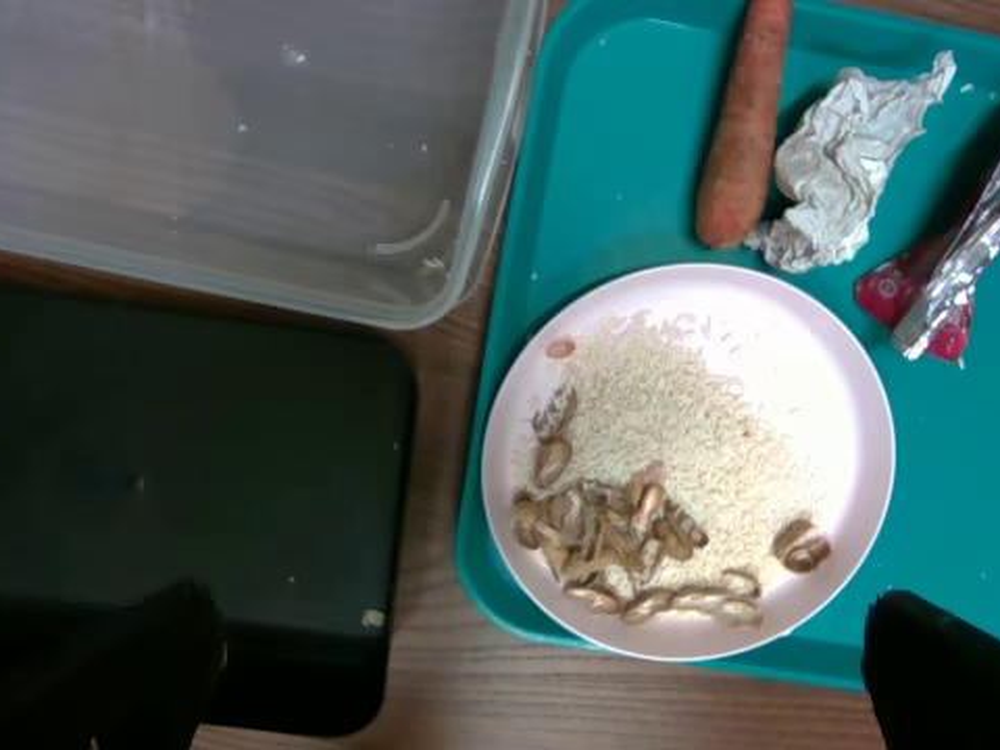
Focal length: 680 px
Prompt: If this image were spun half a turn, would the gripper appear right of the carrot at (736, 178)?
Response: yes

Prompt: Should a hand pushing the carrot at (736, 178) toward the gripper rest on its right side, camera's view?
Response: yes

